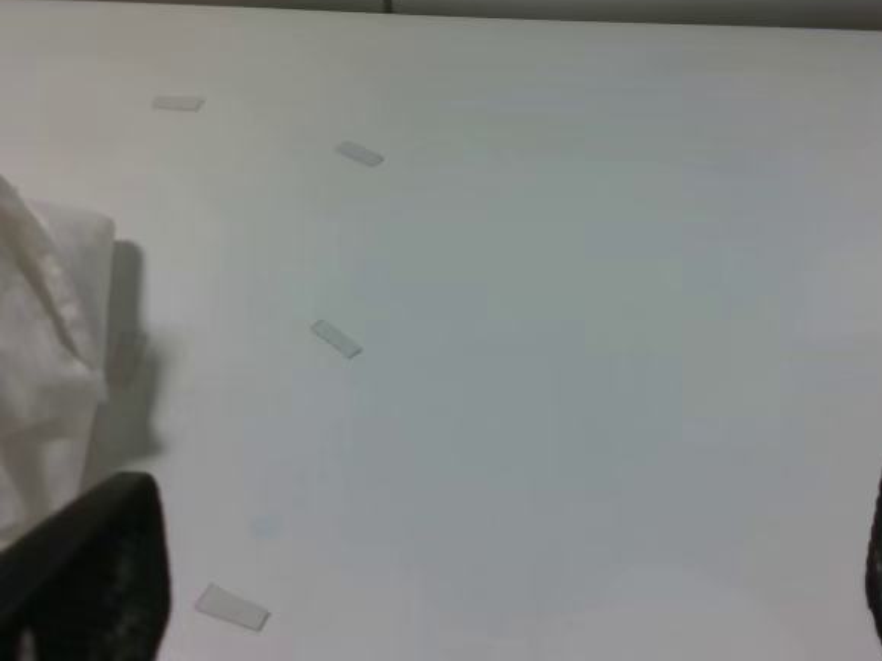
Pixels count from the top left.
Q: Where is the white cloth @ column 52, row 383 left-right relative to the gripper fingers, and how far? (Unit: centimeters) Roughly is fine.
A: The horizontal offset in the image from the tool tip to the white cloth @ column 52, row 383 is 15 cm left.
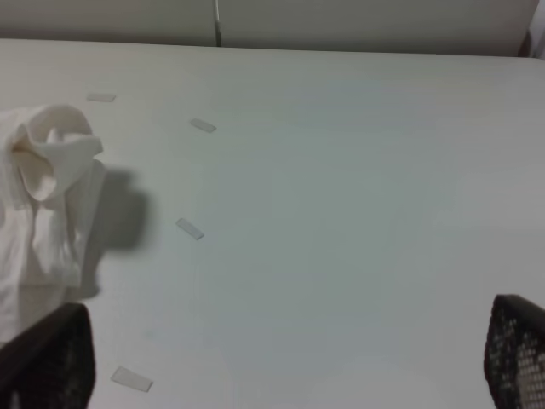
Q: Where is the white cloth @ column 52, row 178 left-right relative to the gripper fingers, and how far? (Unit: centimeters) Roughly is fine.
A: The horizontal offset in the image from the tool tip to the white cloth @ column 52, row 178 is 15 cm left.
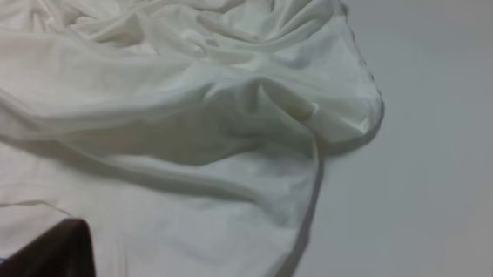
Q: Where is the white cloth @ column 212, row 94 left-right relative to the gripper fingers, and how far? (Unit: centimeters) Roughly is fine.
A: The horizontal offset in the image from the tool tip to the white cloth @ column 212, row 94 is 5 cm left.
